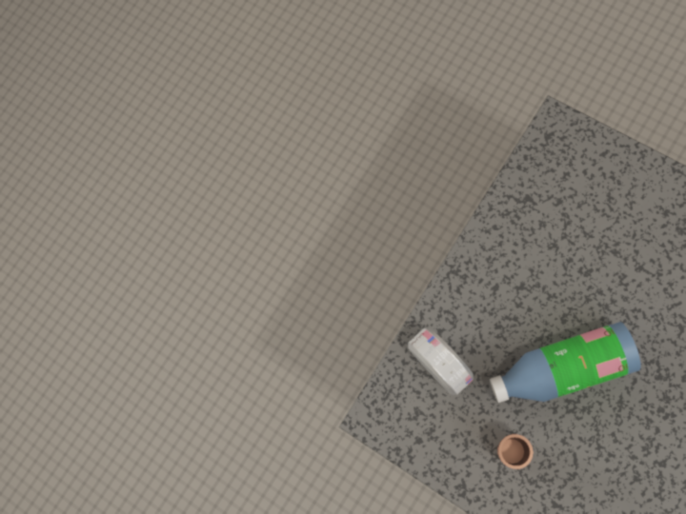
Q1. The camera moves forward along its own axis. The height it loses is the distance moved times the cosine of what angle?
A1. 15°.

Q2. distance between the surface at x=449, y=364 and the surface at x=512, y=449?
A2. 144 millimetres.

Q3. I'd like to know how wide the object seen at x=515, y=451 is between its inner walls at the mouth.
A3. 32 millimetres.

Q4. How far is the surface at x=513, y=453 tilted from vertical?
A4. 90°.

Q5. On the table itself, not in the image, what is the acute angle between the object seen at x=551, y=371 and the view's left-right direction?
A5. 18°.

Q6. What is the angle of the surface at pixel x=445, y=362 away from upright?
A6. 79°.

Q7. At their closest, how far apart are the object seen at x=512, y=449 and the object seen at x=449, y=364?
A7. 73 millimetres.

